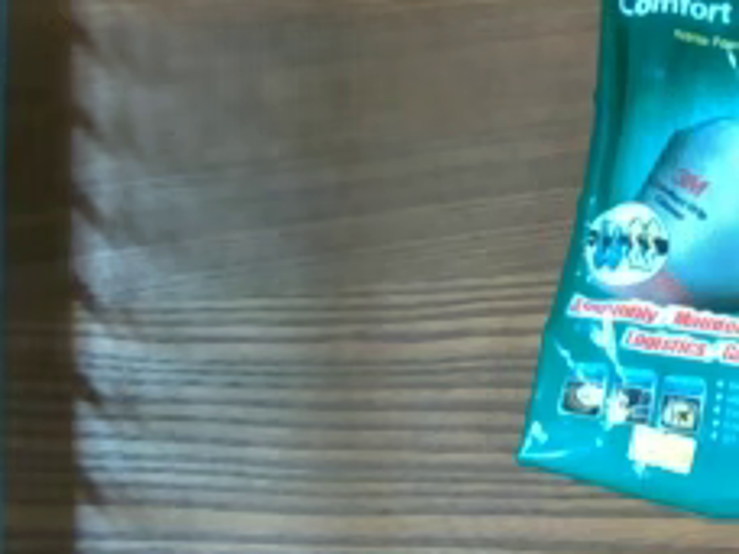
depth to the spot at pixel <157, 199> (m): 0.44
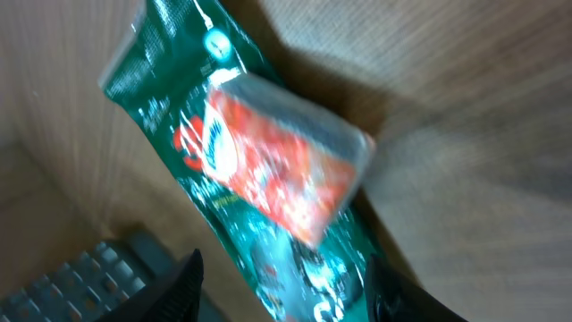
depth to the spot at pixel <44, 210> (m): 0.63
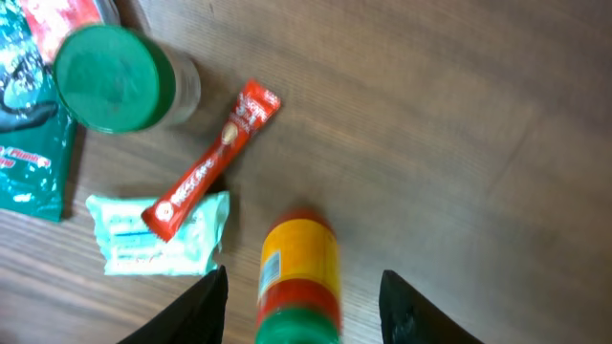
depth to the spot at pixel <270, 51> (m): 0.27
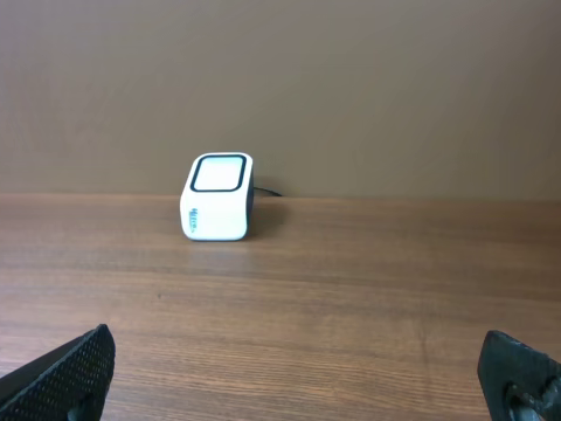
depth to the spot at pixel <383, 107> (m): 0.56
